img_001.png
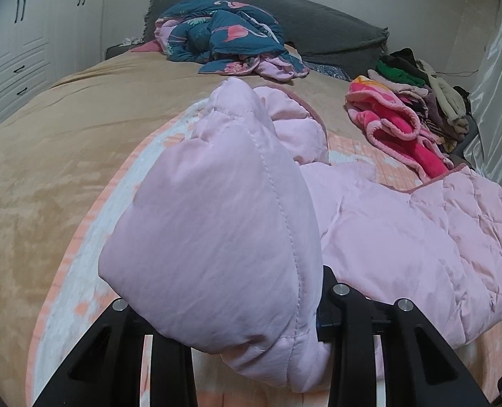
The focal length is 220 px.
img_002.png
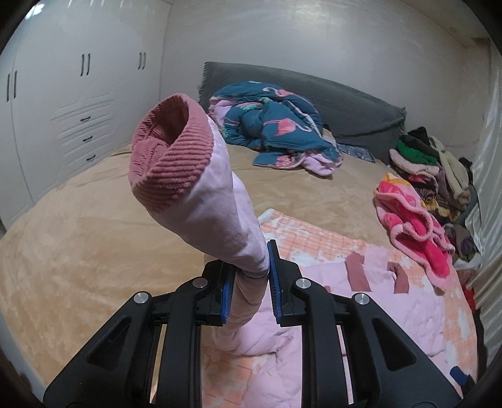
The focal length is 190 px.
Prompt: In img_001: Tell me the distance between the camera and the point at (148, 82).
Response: Approx. 684 millimeters.

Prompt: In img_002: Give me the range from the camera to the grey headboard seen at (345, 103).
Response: Approx. 1529 millimeters.

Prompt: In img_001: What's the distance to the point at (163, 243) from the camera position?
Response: Approx. 63 millimeters.

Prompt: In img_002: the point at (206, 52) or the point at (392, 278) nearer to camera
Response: The point at (392, 278).

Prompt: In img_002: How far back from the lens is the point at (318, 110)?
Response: Approx. 1608 millimeters.

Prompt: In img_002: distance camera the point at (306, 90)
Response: Approx. 1578 millimeters.

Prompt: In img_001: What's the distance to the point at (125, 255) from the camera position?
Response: Approx. 64 millimeters.

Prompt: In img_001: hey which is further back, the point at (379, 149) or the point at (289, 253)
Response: The point at (379, 149).

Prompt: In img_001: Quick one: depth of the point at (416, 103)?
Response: Approx. 1145 millimeters.

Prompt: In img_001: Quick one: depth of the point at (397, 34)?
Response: Approx. 1224 millimeters.

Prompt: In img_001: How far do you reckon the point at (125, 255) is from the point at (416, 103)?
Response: Approx. 1827 millimeters.

